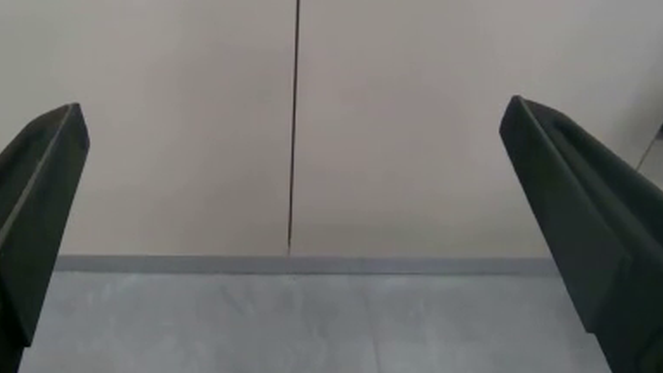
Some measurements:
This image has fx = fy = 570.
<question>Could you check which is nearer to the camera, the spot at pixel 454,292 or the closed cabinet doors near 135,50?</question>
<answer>The closed cabinet doors near 135,50 is nearer.</answer>
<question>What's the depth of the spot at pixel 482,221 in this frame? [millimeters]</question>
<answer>Depth: 733 mm.</answer>
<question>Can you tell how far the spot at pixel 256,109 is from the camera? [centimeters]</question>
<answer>56.6 cm.</answer>
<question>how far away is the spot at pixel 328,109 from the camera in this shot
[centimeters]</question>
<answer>The camera is 57.6 cm from the spot at pixel 328,109.</answer>
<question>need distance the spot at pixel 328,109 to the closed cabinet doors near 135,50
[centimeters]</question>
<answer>Around 20.0 cm, point to point.</answer>
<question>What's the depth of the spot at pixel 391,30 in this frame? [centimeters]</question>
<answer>It's 51.3 cm away.</answer>
